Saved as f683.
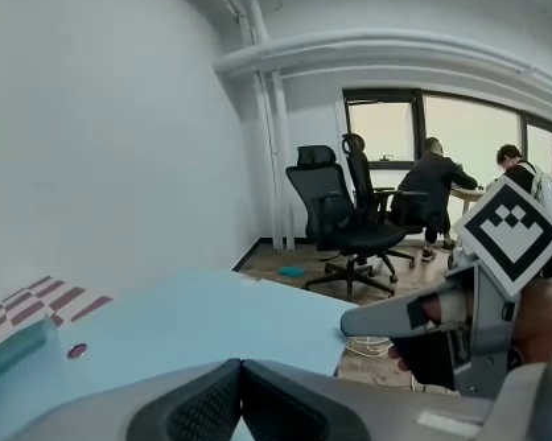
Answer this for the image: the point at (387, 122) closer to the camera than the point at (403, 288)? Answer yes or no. No
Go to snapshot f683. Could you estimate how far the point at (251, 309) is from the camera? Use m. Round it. 0.2 m
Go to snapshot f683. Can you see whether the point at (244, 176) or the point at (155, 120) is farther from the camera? The point at (244, 176)
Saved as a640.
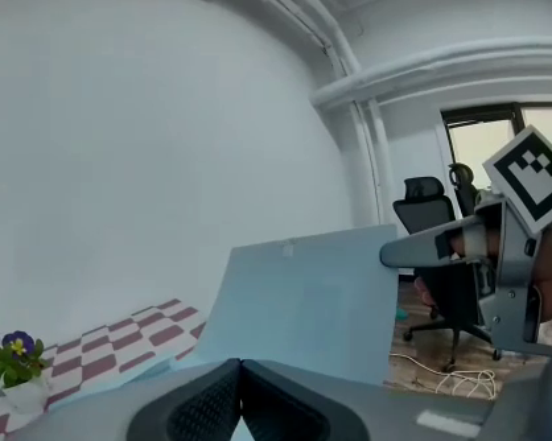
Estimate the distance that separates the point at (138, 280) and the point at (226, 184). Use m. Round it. 0.6 m
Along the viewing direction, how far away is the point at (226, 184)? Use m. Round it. 1.0 m
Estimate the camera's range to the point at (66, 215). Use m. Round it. 0.4 m
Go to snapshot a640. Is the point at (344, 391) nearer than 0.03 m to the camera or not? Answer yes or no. No
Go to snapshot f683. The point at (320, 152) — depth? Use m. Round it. 1.7 m
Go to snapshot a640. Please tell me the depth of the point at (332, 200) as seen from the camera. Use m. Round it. 1.9 m
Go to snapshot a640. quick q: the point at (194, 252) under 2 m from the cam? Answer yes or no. Yes
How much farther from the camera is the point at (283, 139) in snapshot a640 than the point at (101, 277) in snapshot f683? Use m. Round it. 0.8 m
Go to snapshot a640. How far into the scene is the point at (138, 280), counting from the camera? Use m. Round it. 0.6 m
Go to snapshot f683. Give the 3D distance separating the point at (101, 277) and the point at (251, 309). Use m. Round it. 0.8 m
